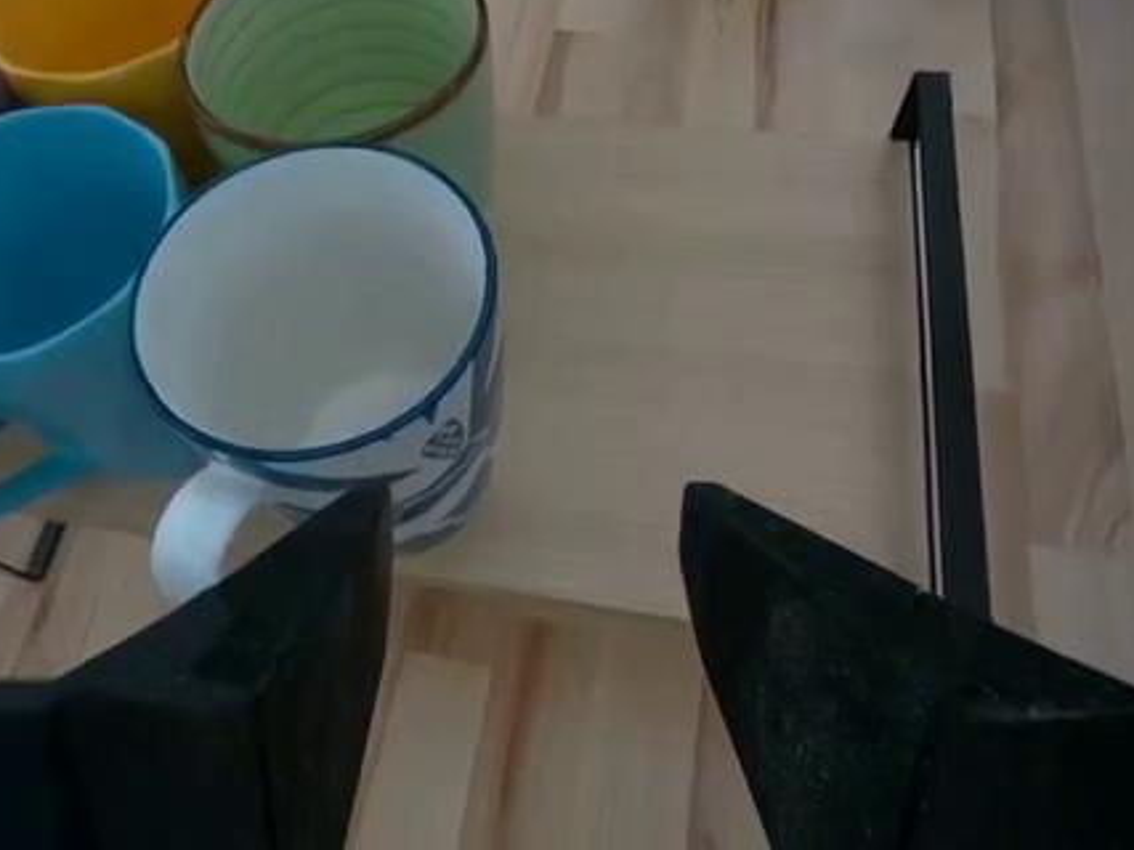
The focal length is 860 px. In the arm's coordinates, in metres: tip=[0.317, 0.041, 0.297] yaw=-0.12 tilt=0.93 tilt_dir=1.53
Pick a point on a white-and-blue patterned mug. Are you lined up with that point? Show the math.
White-and-blue patterned mug: pixel (250, 309)
Spot straight below the gripper: (577, 812)
Gap right in the picture ≈ -0.072 m
Gap up in the picture ≈ 0.085 m
Picture right, in the arm's axes = (cos(yaw), sin(yaw)) = (cos(-0.12), sin(-0.12)) = (0.993, -0.120)
Picture up, in the arm's axes = (-sin(yaw), cos(yaw)) = (0.120, 0.993)
Move = gap right * picture right + gap up * picture up = -0.072 * (0.993, -0.120) + 0.085 * (0.120, 0.993) = (-0.061, 0.093) m
Target = tip + move = (0.317, 0.041) + (-0.061, 0.093) = (0.256, 0.134) m
Length of the move = sqrt((-0.061)^2 + 0.093^2) = 0.111 m
Lined up (within 0.02 m)? 0.111 >= 0.02, so no
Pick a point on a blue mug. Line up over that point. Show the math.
Blue mug: pixel (22, 221)
Spot straight below the gripper: (577, 812)
Gap right in the picture ≈ -0.153 m
Gap up in the picture ≈ 0.134 m
Picture right, in the arm's axes = (cos(yaw), sin(yaw)) = (cos(-0.12), sin(-0.12)) = (0.993, -0.120)
Picture up, in the arm's axes = (-sin(yaw), cos(yaw)) = (0.120, 0.993)
Move = gap right * picture right + gap up * picture up = -0.153 * (0.993, -0.120) + 0.134 * (0.120, 0.993) = (-0.136, 0.151) m
Target = tip + move = (0.317, 0.041) + (-0.136, 0.151) = (0.181, 0.192) m
Length of the move = sqrt((-0.136)^2 + 0.151^2) = 0.203 m
Already lined up (within 0.02 m)? 0.203 >= 0.02, so no
